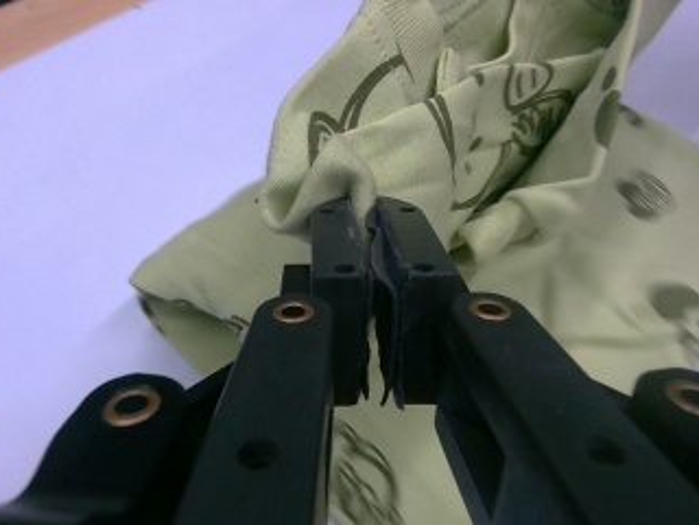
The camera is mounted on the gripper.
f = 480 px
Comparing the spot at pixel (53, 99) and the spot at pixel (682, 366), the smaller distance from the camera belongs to the spot at pixel (682, 366).
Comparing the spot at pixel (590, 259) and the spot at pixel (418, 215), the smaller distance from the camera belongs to the spot at pixel (418, 215).
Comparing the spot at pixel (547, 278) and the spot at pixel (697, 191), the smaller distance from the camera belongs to the spot at pixel (547, 278).
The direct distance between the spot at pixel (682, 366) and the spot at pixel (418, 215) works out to 146mm.
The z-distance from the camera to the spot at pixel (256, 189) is 217mm.
